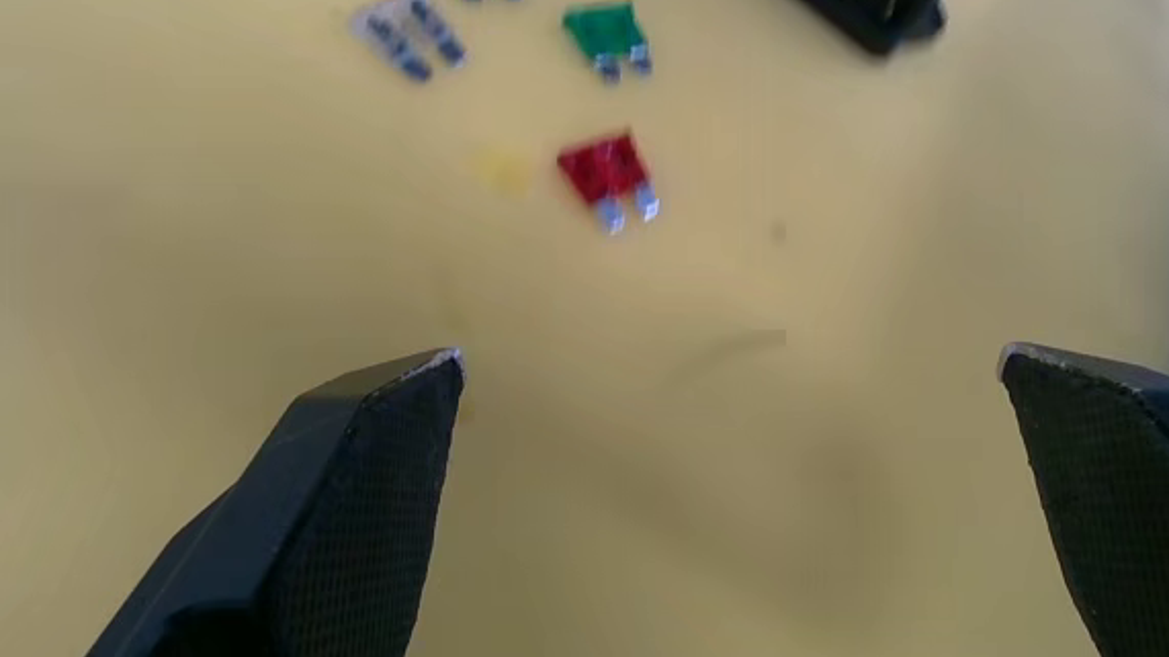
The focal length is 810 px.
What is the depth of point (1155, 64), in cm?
29.7
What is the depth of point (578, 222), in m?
0.161
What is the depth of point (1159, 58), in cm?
30.1
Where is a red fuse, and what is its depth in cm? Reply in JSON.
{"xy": [607, 172], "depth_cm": 16.9}
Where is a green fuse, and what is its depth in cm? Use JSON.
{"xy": [607, 31], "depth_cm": 18.7}
